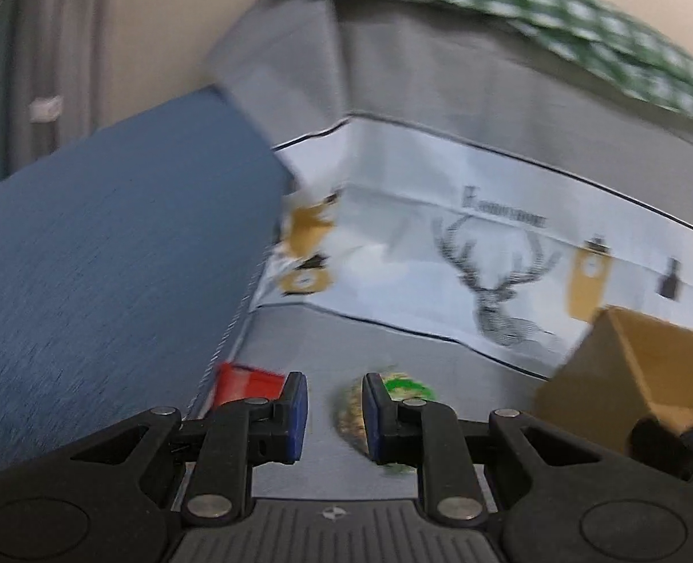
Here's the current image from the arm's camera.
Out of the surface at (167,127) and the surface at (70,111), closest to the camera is the surface at (167,127).
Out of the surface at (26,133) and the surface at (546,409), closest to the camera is the surface at (546,409).
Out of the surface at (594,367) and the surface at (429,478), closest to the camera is the surface at (429,478).
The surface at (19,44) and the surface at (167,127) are 0.38 meters apart.
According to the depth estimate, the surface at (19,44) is 0.40 meters from the camera.
